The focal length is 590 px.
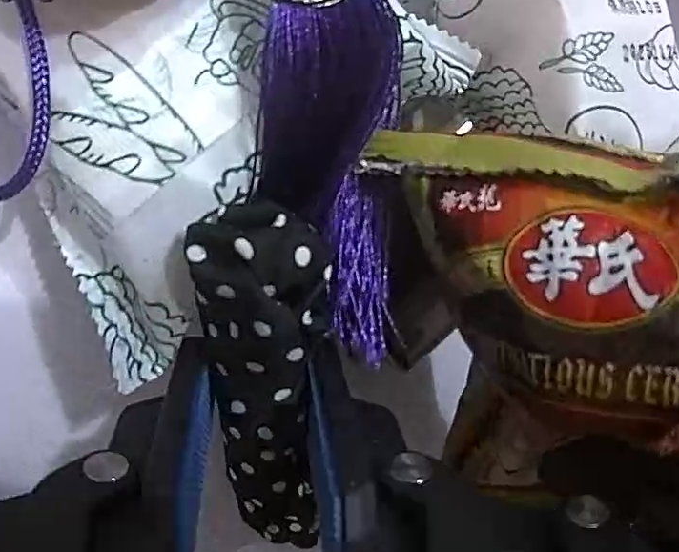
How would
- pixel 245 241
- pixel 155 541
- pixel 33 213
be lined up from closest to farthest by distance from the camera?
pixel 155 541
pixel 245 241
pixel 33 213

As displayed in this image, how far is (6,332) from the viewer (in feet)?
0.48

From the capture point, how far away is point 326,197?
111 mm

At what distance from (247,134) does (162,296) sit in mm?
38

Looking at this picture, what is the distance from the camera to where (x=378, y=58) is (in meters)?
0.10

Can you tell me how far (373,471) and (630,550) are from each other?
0.04m

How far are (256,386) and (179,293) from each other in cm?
2.8

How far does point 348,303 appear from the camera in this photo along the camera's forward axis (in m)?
0.12

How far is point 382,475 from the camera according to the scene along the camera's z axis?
3.18 inches

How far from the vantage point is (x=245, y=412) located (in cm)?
11.0

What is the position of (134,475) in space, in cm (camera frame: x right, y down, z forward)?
(-2.8, 2.9, 7.6)

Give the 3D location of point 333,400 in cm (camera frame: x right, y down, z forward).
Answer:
(-0.1, 2.1, 9.9)

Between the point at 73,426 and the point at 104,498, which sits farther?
the point at 73,426

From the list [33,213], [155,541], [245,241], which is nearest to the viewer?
[155,541]

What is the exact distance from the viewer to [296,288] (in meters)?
0.10

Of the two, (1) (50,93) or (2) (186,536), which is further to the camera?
(1) (50,93)

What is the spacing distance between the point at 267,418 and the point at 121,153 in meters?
0.06

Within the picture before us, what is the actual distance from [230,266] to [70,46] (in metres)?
0.06

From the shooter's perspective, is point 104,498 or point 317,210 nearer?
point 104,498

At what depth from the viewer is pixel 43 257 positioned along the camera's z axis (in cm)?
14.5

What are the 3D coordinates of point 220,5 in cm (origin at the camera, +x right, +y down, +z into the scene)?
(-2.4, -5.7, 11.3)

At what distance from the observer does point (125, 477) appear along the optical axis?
7.4 cm

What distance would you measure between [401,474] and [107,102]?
89 mm
